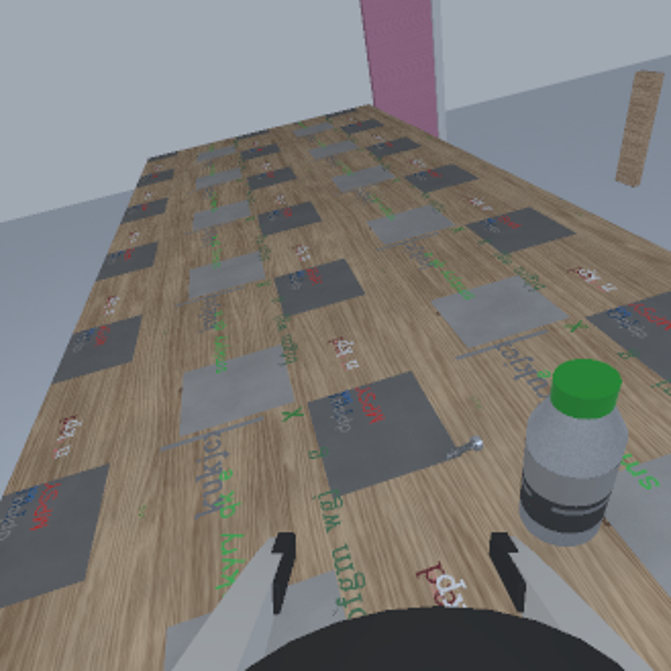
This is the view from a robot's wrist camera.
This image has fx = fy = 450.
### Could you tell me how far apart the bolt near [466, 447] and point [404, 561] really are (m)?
0.096 meters

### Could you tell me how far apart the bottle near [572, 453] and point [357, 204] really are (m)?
0.675 meters

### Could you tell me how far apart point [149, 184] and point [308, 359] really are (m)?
0.959 meters

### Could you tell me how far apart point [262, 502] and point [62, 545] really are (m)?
0.151 meters

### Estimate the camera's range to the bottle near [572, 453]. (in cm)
20.5 centimeters

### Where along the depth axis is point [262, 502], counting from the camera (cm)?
32.3 centimeters

